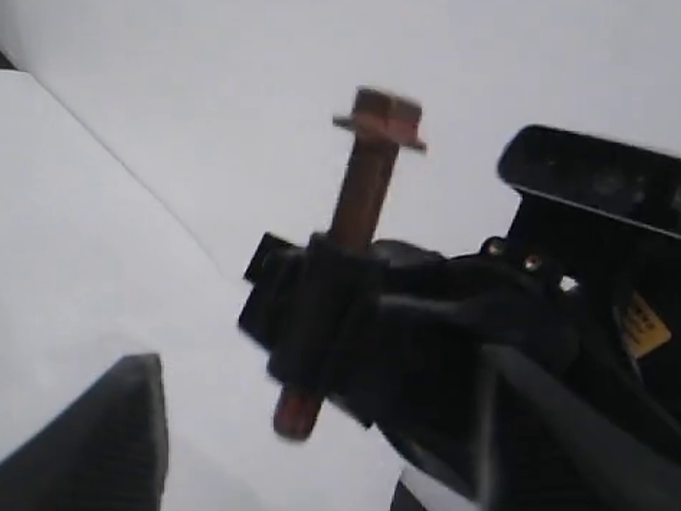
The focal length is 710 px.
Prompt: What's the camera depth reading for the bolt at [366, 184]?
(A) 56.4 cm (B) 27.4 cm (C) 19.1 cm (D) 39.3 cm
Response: C

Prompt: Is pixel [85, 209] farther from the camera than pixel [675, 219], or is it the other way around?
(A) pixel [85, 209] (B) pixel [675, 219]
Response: A

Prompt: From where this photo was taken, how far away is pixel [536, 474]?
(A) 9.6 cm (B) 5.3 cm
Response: A

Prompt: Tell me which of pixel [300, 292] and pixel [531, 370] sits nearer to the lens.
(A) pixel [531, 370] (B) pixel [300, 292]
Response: A

